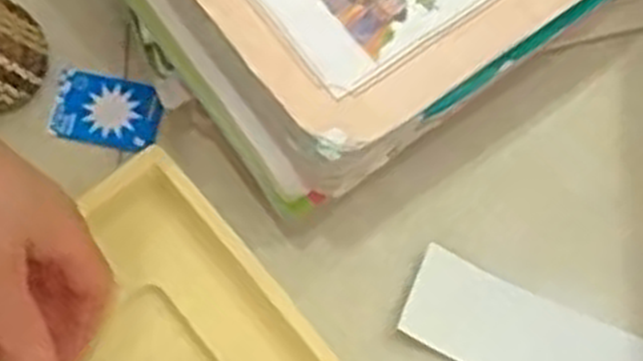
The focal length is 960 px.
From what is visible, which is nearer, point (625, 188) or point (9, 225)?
point (9, 225)

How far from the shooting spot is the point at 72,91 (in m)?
0.523

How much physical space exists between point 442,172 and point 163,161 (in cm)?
14.7

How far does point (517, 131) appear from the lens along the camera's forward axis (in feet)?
1.714

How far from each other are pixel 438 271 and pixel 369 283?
0.035 m

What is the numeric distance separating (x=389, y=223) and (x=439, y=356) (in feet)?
0.241

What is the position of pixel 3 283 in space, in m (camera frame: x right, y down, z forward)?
(-0.127, 0.041, 0.377)

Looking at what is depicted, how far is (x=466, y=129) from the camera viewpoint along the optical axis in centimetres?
52.0

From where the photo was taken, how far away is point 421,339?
0.478m

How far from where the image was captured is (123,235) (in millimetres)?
484

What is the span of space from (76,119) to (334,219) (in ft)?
0.490

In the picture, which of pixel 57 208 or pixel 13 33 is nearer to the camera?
pixel 57 208

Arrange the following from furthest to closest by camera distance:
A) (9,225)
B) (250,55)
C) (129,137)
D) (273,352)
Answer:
(129,137) → (273,352) → (250,55) → (9,225)

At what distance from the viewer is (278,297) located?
0.453 meters

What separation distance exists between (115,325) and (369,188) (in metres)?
0.150

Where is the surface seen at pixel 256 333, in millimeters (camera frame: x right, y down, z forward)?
(-32, 76, 469)

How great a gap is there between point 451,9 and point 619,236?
16.1cm

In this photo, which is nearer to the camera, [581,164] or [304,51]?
[304,51]

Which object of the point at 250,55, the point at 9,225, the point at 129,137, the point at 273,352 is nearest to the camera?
the point at 9,225

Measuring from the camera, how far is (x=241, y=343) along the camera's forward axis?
46.8 cm

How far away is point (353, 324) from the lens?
0.480 m

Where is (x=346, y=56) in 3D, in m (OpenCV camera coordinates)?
(0.011, -0.054, 0.431)

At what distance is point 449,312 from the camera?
0.483 metres
